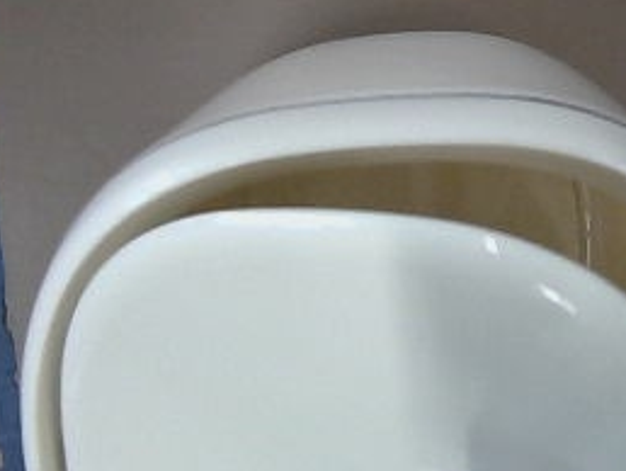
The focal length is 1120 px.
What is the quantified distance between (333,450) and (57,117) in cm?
17.1

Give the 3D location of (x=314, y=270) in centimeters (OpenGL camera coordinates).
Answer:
(0.0, -0.5, -17.0)

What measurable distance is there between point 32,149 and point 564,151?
0.630 feet

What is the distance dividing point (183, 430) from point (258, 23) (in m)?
0.149

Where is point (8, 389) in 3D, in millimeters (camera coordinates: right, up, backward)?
(-89, -45, -349)

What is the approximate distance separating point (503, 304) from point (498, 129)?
0.028 metres

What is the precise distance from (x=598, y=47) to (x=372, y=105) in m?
0.140

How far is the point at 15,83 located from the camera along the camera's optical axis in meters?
0.317

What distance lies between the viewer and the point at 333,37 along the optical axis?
30.4cm

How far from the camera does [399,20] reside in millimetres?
301

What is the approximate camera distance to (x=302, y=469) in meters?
0.183

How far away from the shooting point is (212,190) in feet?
0.586

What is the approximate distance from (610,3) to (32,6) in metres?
0.156

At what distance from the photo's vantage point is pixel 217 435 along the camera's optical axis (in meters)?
0.185

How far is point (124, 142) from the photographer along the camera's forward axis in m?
0.320

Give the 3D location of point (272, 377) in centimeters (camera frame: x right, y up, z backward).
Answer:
(-0.6, -2.2, -17.8)

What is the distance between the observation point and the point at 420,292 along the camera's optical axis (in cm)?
16.7

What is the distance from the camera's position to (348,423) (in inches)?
7.01
